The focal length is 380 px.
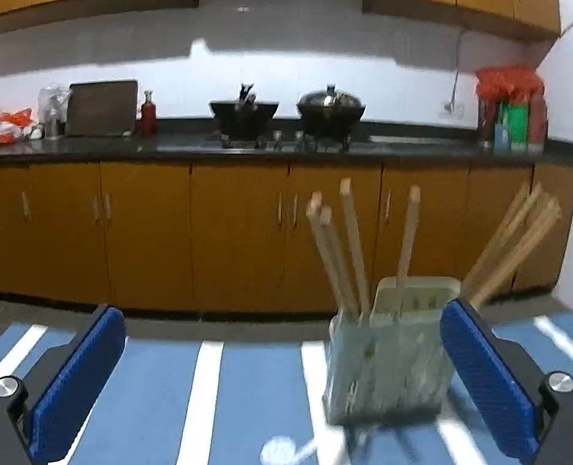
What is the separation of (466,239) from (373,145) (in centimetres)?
61.6

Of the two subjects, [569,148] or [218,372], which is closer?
[218,372]

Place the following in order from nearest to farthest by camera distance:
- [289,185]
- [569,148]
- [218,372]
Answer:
[218,372] < [289,185] < [569,148]

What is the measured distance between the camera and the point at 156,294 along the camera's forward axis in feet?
5.186

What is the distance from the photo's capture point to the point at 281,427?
356 mm

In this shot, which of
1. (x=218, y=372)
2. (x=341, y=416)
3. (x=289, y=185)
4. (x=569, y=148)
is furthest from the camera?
(x=569, y=148)

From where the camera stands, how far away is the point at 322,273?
63.18 inches

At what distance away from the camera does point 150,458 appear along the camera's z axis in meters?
0.298

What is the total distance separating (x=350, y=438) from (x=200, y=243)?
1.255m

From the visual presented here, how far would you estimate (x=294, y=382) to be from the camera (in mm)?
427

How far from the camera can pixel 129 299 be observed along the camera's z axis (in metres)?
1.581

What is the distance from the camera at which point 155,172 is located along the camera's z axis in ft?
4.612

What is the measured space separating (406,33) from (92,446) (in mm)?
2182

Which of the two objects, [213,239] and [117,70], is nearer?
[213,239]

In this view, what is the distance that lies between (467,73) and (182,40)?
1.631m

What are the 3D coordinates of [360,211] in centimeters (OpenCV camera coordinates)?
(30.1, -8.3, 152.5)

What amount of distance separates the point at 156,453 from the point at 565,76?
7.733ft

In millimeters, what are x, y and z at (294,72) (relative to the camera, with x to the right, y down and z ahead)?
(41, -828, 1851)

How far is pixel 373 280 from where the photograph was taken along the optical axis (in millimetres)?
1636

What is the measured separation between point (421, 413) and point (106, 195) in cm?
141.4

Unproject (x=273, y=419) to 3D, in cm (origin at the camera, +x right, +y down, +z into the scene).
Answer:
(-1.3, 19.8, 36.8)

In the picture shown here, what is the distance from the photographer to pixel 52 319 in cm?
151.2
